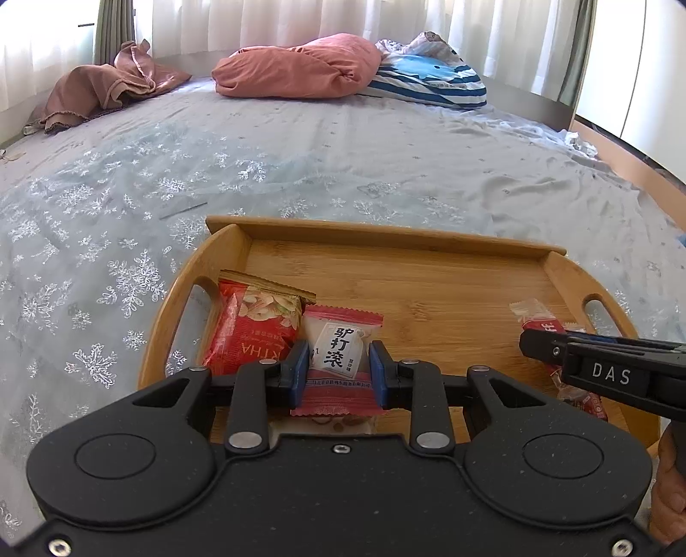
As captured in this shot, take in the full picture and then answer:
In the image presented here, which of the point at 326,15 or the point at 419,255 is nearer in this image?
the point at 419,255

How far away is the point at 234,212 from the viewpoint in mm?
306

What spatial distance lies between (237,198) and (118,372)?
0.739 feet

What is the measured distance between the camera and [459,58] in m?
0.987

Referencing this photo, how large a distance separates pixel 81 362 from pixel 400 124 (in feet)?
2.434

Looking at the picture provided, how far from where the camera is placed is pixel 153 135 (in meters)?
0.487

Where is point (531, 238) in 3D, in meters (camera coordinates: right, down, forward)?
(0.240, -0.041, 0.354)

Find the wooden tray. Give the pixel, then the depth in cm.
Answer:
(386,233), 27.9 cm

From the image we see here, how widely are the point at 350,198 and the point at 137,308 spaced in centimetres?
25.2

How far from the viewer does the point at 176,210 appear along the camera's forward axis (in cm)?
30.0

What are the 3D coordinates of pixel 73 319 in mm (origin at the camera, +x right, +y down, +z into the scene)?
(-203, 37, 176)

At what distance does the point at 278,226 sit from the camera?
0.267 metres

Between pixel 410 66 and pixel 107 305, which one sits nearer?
pixel 107 305

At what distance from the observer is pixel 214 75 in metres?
0.790

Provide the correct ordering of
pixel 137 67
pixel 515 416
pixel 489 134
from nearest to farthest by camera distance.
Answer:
pixel 515 416
pixel 489 134
pixel 137 67

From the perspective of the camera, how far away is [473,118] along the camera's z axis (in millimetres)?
922

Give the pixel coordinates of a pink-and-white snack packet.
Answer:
[338,355]

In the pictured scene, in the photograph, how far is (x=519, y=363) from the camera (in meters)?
0.200

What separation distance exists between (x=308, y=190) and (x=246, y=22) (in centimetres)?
130.4

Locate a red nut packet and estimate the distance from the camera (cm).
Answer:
(253,325), 16.2 cm
